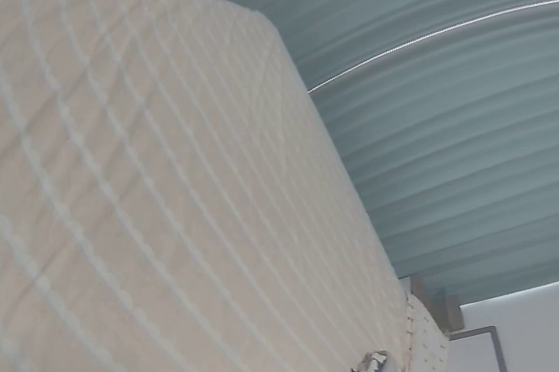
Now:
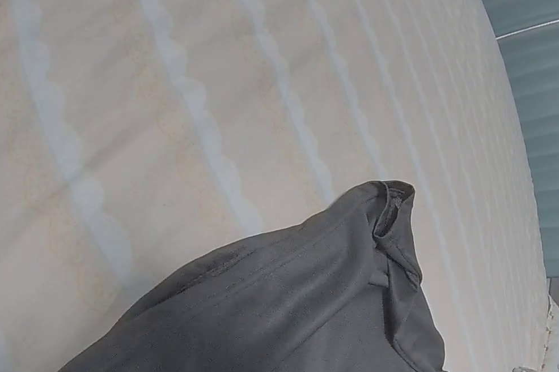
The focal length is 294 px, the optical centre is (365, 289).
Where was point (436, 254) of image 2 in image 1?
[240, 280]
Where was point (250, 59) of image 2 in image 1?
[98, 201]
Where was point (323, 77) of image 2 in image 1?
[139, 196]
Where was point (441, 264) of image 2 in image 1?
[246, 285]
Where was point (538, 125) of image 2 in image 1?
[363, 153]
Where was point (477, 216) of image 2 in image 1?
[281, 246]
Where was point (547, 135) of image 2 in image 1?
[372, 159]
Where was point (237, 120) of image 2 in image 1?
[97, 236]
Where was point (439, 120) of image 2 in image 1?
[232, 190]
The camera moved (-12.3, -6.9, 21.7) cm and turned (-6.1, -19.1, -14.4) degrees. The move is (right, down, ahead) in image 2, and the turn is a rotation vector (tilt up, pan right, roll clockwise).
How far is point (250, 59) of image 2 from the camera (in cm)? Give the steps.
Same point in image 1: (98, 201)
Lens distortion: too large to triangulate
Depth ≈ 16.2 cm
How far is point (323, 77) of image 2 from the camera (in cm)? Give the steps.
Same point in image 1: (139, 196)
Lens distortion: too large to triangulate
Depth ≈ 21.5 cm
